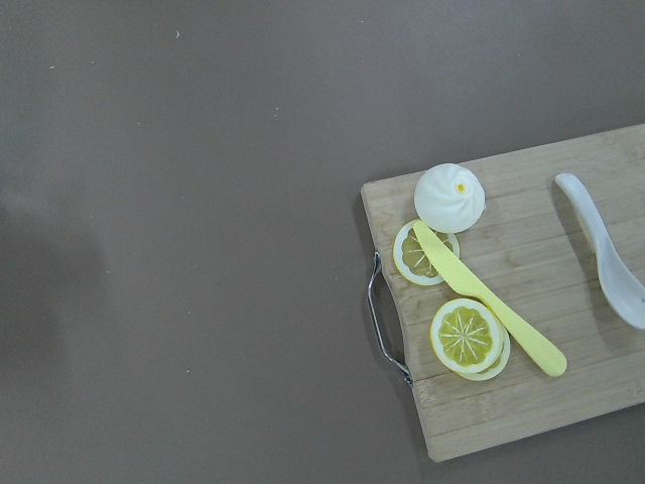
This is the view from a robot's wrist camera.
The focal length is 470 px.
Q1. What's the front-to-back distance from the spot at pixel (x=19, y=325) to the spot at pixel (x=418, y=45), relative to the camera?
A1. 9 centimeters.

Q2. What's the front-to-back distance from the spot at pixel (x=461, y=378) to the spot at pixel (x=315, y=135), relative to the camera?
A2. 6 centimeters.

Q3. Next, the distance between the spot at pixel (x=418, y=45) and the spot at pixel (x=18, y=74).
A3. 38 centimeters.

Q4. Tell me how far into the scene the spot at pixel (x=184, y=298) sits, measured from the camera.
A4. 39 centimeters.

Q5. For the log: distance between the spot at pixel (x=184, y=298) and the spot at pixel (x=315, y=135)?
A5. 19 centimeters.

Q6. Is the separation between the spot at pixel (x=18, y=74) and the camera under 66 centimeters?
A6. Yep.

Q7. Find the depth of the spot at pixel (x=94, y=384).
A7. 37 centimeters.

